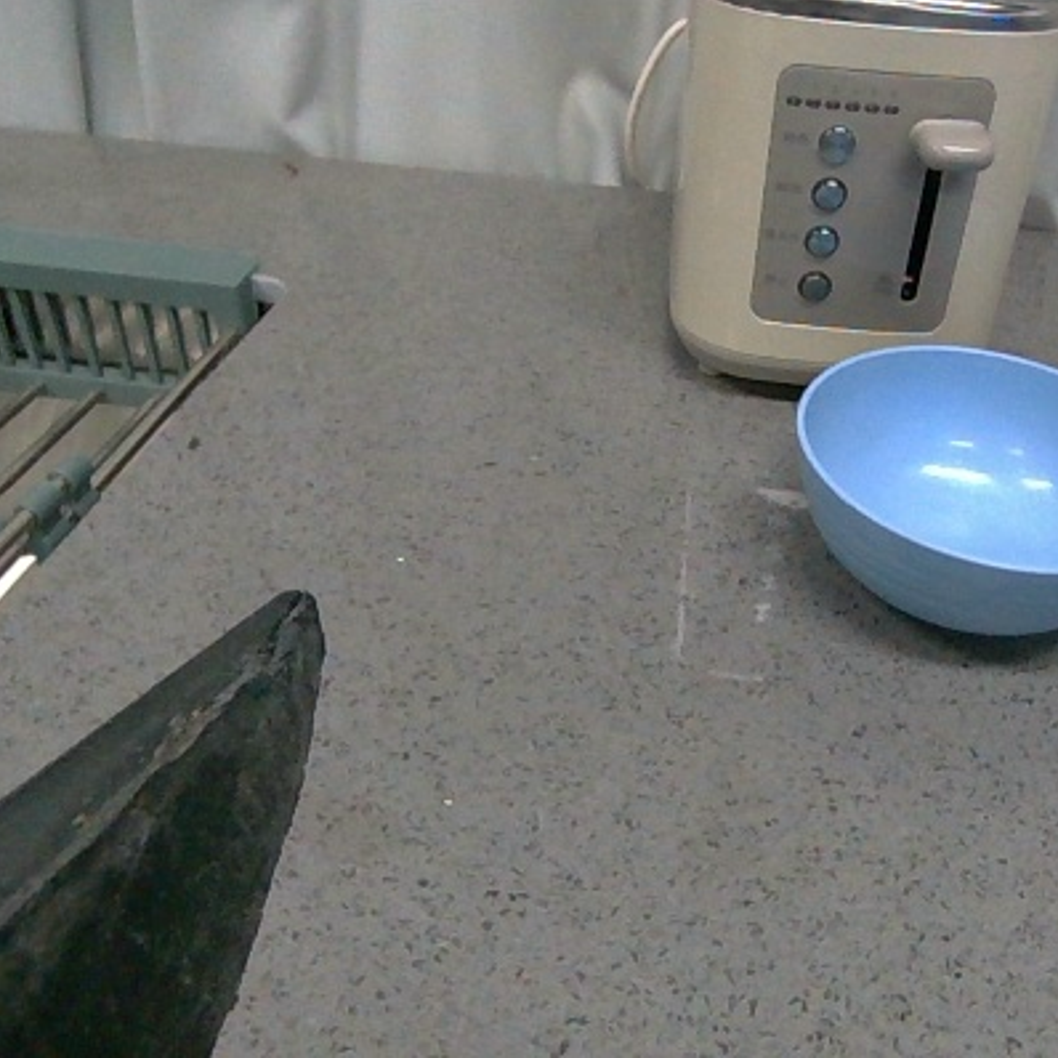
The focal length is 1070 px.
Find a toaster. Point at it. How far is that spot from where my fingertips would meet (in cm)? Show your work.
Where the fingertips would meet: at (760, 628), depth ≈ 10.2 cm
Toaster: at (875, 49), depth ≈ 40.2 cm
Forward = object depth - fingertip depth = 40.2 - 10.2 = 30.0 cm
Right of the fingertips ≈ 7.4 cm
Down from the fingertips ≈ -16.6 cm
Straight-line distance = sqrt(forward^2 + right^2 + down^2) = sqrt(30.0^2 + 7.4^2 + (-16.6)^2) = 35.1 cm
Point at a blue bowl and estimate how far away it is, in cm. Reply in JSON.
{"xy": [1000, 498], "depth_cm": 42.7}
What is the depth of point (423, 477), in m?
0.437
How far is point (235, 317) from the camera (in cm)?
58.4
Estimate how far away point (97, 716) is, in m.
0.325
